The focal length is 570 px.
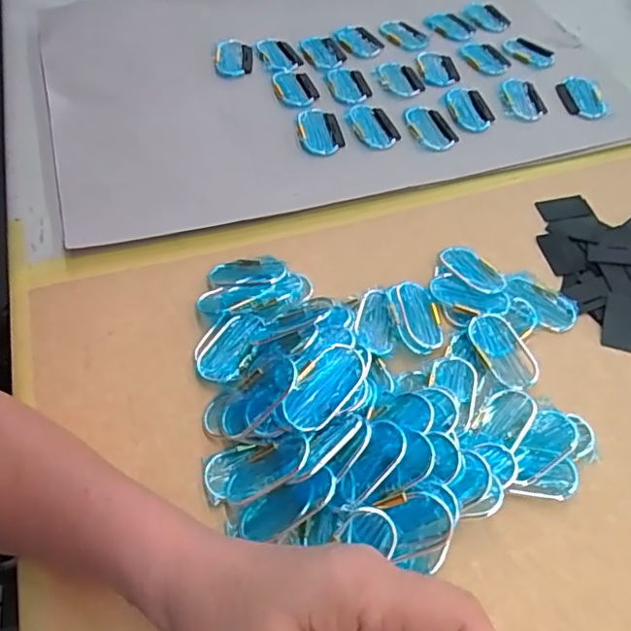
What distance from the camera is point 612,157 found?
51.8cm

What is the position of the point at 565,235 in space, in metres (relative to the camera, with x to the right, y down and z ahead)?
(0.203, -0.065, 0.461)

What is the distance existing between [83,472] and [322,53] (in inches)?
19.04

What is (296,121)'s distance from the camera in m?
0.520

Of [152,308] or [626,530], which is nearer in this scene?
[626,530]

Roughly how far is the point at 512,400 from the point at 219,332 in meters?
0.199

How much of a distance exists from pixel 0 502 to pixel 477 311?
0.313m

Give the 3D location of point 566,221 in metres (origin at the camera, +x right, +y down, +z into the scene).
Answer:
(0.209, -0.078, 0.471)

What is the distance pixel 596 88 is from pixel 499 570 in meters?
0.467

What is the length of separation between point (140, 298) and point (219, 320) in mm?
66

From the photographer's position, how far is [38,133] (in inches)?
19.61

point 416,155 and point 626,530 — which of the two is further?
point 416,155

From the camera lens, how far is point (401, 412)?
332 millimetres

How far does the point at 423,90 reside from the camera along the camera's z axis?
21.93 inches

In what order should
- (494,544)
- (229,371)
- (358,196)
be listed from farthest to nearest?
(358,196), (229,371), (494,544)

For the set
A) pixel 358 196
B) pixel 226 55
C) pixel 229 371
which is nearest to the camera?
pixel 229 371

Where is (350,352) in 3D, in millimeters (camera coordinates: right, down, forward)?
(22, 23, 345)

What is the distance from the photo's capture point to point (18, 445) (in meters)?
0.281

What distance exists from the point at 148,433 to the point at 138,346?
0.067 m

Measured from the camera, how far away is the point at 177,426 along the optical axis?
35.4cm

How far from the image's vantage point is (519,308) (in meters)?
0.412

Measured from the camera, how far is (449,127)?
1.730 ft

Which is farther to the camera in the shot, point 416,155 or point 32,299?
point 416,155
